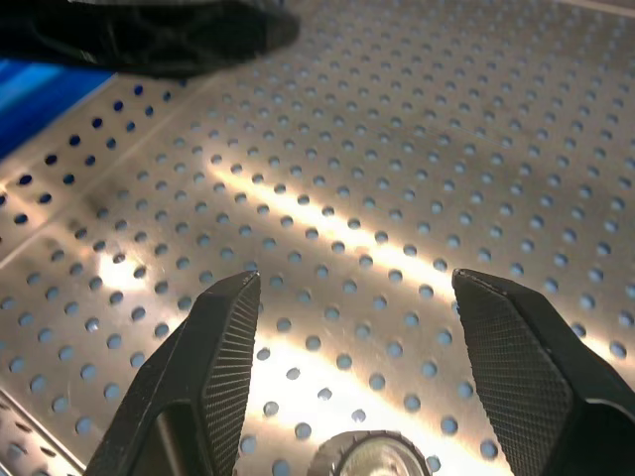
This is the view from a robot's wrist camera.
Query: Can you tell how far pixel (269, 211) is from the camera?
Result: 22.3 centimeters
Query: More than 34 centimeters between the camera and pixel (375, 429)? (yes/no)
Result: no
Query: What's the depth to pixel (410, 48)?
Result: 30.1 centimeters
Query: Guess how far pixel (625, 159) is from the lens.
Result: 23.6 centimeters
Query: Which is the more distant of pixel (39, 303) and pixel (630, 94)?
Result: pixel (630, 94)
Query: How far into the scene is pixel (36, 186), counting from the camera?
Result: 23.7 centimeters
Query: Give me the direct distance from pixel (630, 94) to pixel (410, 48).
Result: 15.4 centimeters
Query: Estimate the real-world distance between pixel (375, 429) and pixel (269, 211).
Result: 12.3 centimeters
